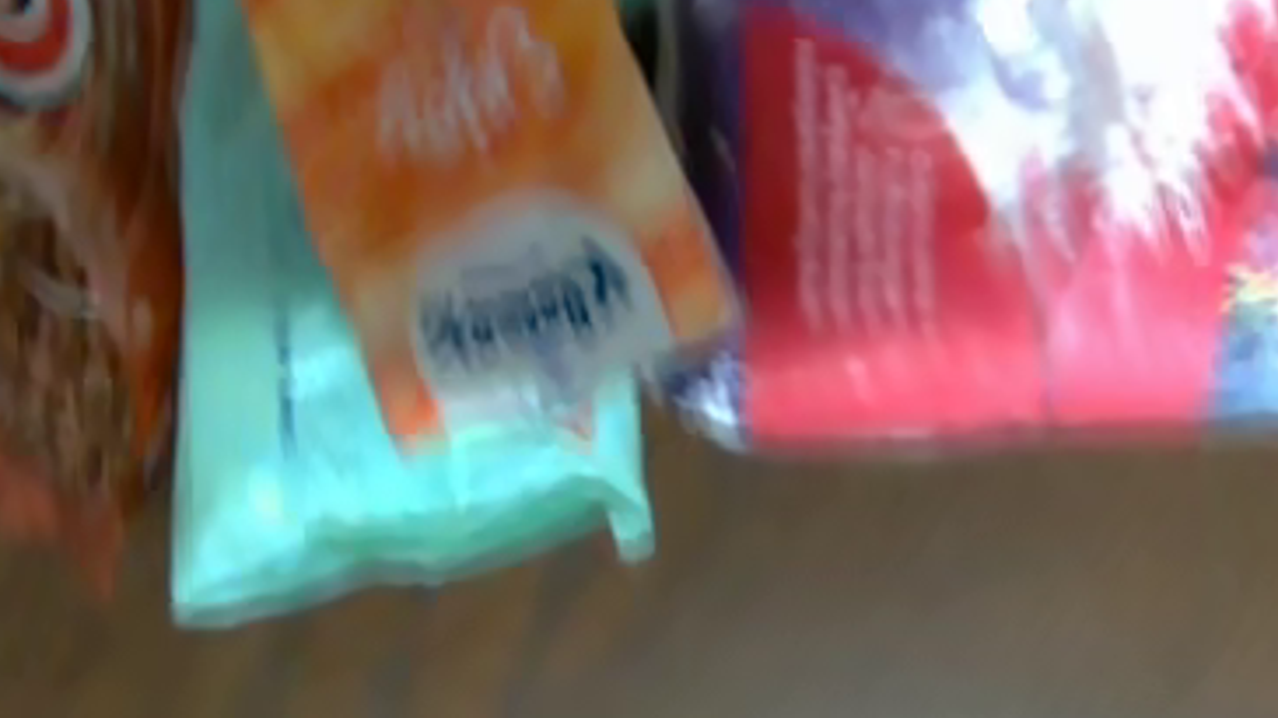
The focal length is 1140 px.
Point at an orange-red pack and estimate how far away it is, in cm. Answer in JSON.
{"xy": [516, 243], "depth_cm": 15.0}
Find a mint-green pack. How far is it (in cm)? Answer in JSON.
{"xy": [320, 516], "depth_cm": 17.7}
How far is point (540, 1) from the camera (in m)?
0.151
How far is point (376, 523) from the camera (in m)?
0.177
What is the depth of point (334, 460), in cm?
17.4
